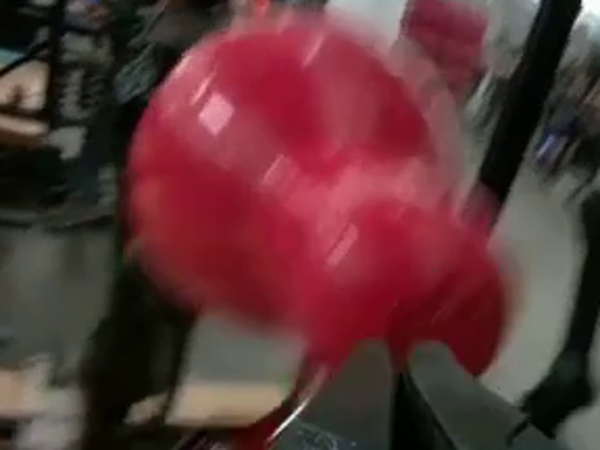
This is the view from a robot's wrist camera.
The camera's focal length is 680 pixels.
Input: In this image, which is closer: the spot at pixel <15, 138> or the spot at pixel <280, 82>?
Output: The spot at pixel <280, 82>
Input: distance camera the shade located at <313, 186>
Output: 0.18 meters
Input: Out of the spot at pixel <411, 17> and the spot at pixel <288, 182>, which is closer in?
Output: The spot at pixel <288, 182>
Input: The spot at pixel <40, 215> or the spot at pixel <3, 303>, which one's closer?
Output: The spot at pixel <3, 303>
Input: How far does the spot at pixel <76, 296> lie from the point of view of this shot?
Output: 2.64 meters
